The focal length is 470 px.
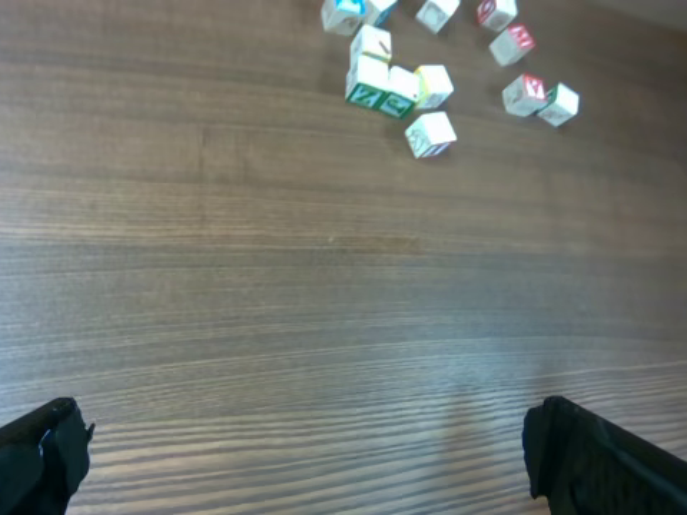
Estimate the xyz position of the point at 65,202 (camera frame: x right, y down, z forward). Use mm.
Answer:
(-189, -37, 301)

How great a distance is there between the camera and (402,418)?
360 millimetres

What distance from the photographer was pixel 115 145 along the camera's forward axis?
0.33 m

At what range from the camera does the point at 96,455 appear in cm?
26.5

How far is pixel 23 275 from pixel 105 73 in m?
0.17

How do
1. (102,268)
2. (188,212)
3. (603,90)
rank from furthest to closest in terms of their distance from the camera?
(603,90)
(188,212)
(102,268)

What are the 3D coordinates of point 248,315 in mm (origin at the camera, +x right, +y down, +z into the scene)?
(-69, 42, 332)

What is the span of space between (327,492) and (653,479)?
28.9cm

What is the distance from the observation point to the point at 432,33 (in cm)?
51.8

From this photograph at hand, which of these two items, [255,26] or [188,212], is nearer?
[188,212]

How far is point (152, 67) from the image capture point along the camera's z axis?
14.20 inches

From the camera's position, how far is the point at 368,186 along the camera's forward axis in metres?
0.41

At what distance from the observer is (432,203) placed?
1.449 ft

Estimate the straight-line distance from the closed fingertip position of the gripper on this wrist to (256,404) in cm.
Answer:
23.7

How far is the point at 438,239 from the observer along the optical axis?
430 mm

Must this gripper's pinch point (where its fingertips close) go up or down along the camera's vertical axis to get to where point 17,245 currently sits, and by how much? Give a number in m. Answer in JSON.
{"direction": "up", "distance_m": 0.042}

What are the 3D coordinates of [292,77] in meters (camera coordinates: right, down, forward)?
(-0.047, -0.162, 0.417)

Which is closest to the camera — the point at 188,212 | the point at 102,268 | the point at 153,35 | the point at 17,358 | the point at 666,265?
the point at 17,358

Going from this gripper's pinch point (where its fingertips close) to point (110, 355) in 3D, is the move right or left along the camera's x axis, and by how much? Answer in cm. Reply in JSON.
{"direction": "left", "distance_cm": 14.1}

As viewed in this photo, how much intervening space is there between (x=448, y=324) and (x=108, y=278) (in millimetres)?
272

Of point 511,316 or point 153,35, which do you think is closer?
point 153,35

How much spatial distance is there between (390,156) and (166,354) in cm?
26.3

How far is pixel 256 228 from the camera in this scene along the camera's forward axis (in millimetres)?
357

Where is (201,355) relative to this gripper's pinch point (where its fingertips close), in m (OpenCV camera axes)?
(-0.089, 0.033, 0.214)

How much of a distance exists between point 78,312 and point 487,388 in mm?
323

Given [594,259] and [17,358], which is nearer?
[17,358]

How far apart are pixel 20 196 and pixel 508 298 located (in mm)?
405
